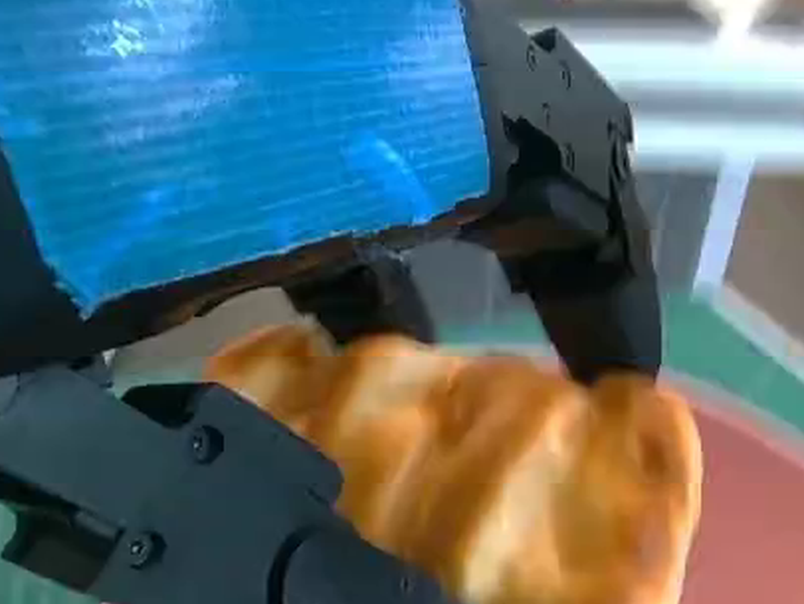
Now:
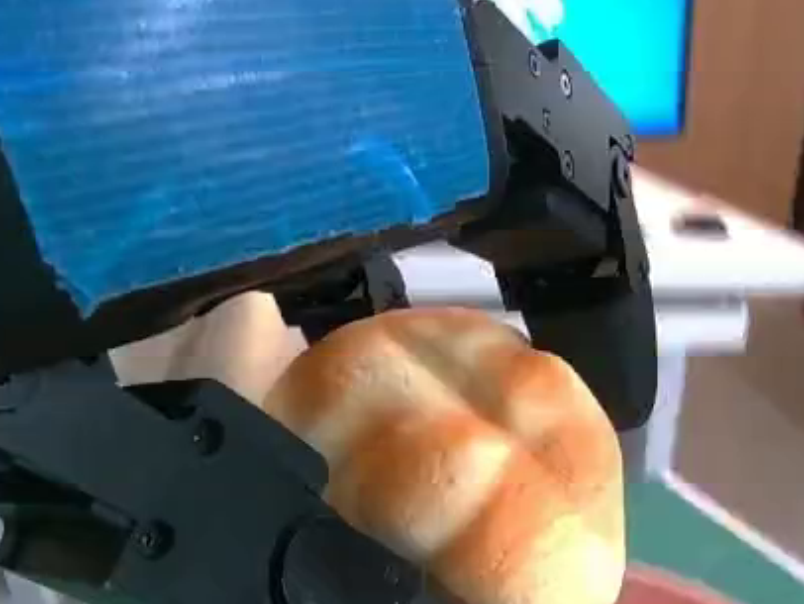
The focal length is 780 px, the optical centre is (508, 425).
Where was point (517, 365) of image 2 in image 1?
moved
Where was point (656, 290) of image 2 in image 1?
[725, 94]
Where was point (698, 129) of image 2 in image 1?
out of view
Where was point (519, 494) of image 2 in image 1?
moved
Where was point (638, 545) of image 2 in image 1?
[676, 366]
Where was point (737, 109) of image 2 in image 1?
out of view
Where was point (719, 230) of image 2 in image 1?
out of view
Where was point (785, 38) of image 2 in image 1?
out of view
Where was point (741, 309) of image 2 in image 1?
out of view
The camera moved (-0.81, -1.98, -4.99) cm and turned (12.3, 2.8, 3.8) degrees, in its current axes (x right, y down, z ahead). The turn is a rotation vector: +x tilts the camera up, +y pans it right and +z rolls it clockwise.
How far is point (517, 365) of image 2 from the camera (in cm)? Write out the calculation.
In image 1: it moved, so can't triangulate
Depth ≈ 13.9 cm
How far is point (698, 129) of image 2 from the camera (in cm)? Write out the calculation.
In image 1: out of view, so can't triangulate
Depth ≈ 304.6 cm
